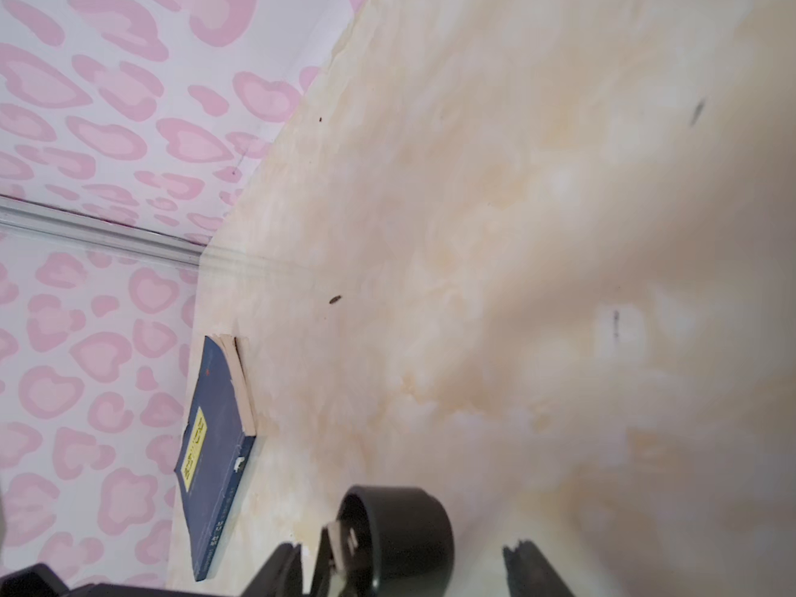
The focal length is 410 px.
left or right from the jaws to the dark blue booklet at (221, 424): Left
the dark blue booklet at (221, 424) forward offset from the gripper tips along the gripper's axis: 23.4 centimetres
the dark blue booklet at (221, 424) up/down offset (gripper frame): Down by 14.7 centimetres
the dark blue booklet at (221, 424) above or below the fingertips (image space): Above
